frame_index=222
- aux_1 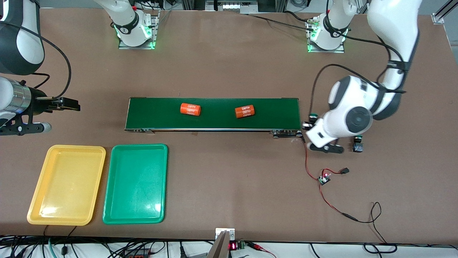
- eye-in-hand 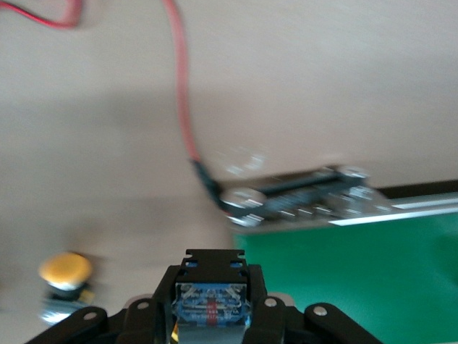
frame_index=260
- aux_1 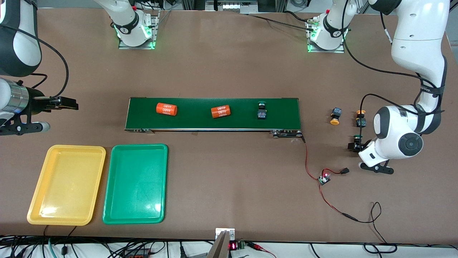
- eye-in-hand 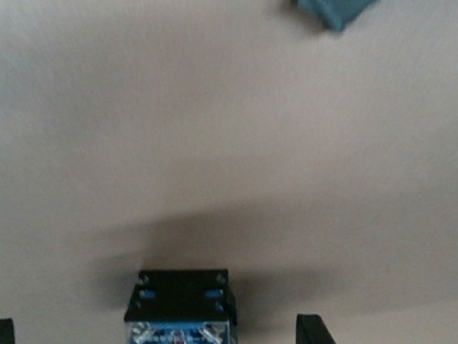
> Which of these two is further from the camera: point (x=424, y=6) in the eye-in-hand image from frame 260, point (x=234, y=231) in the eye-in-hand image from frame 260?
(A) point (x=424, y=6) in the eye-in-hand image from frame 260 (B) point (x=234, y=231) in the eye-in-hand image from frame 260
B
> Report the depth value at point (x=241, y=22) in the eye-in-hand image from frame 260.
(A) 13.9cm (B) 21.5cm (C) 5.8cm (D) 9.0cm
A
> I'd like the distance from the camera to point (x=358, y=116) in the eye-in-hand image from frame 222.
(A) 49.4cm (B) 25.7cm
B
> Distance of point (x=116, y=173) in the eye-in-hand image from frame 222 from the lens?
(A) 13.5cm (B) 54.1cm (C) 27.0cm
C
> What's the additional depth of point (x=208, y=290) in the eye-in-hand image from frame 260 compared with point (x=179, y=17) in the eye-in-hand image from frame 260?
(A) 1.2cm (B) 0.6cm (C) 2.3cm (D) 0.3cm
C
